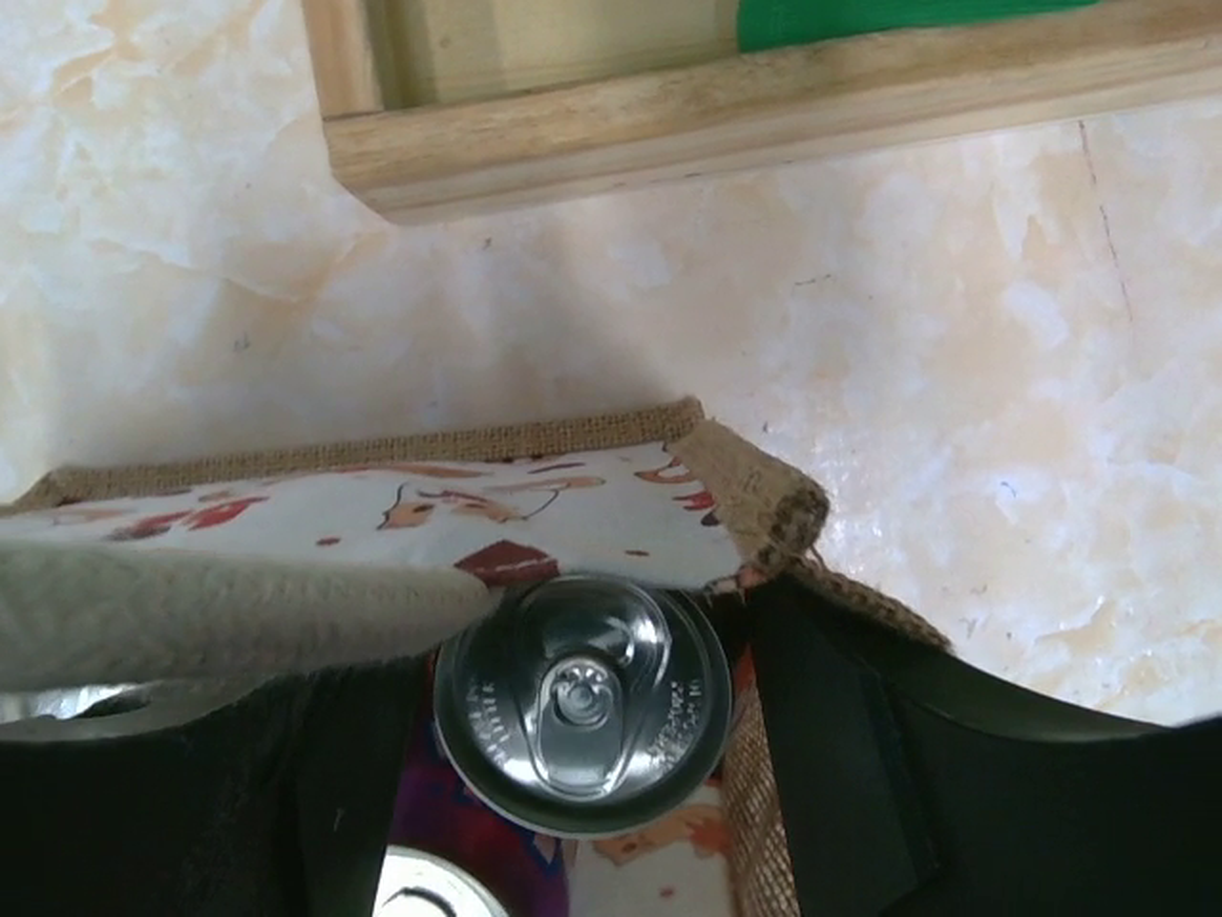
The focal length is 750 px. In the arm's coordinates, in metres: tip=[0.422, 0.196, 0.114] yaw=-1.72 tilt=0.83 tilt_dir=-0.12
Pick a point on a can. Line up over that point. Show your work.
Can: at (583, 702)
Spot straight below the gripper: (592, 566)
Offset right in the image ≈ -0.001 m
Offset up in the image ≈ -0.020 m
Image right, in the arm's axes = (cos(yaw), sin(yaw)) = (cos(-1.72), sin(-1.72)) = (-0.149, -0.989)
Image up, in the arm's axes = (-sin(yaw), cos(yaw)) = (0.989, -0.149)
Move = offset right × image right + offset up × image up = -0.001 × (-0.149, -0.989) + (-0.020) × (0.989, -0.149) = (-0.020, 0.004) m
Target = tip + move = (0.422, 0.196) + (-0.020, 0.004) = (0.402, 0.200) m
Distance to move = √((-0.020)² + 0.004²) = 0.02040 m
Lined up before the move (within 0.02 m)? 0.02040 ≥ 0.02, so no
